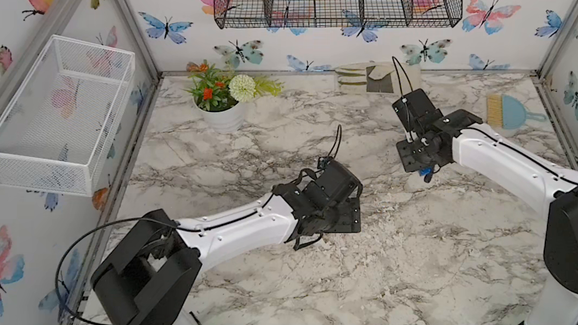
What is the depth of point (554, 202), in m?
0.48
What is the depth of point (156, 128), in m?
1.11
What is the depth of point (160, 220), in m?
0.47
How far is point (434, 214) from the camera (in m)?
0.95
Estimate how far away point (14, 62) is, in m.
0.70
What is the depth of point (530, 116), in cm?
113.0
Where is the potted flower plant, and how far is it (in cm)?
(211, 89), 97.7 cm
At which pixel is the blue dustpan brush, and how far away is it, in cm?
(503, 111), 113.8 cm
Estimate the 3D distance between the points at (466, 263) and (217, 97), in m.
0.68
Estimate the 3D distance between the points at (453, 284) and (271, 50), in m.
0.78
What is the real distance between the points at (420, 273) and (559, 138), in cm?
56.8
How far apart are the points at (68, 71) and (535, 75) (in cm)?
123.7
